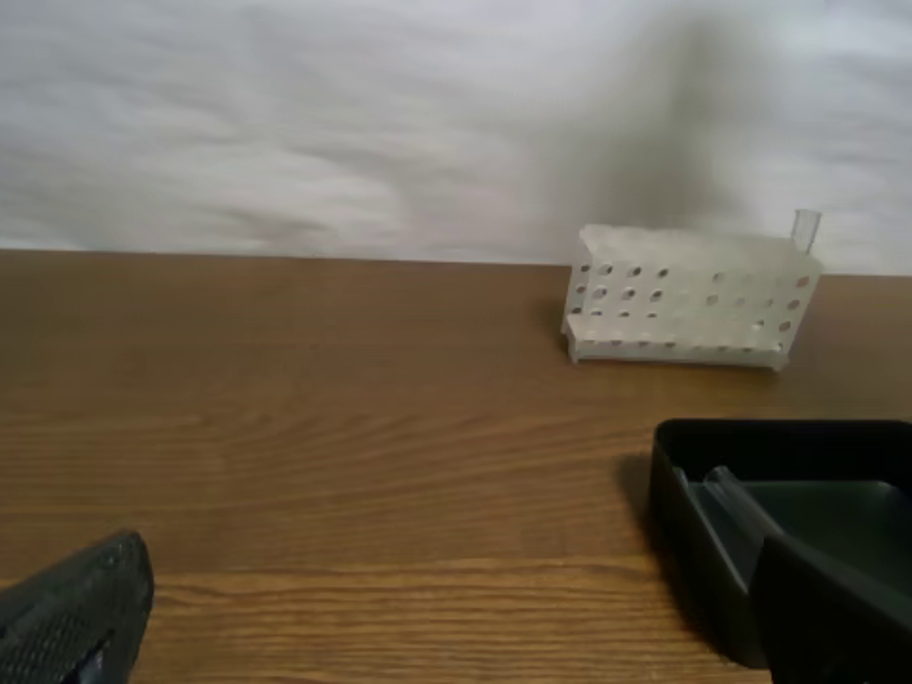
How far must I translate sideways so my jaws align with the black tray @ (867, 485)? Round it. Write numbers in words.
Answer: Right ten inches
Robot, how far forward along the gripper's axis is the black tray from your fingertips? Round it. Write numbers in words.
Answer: Nine inches
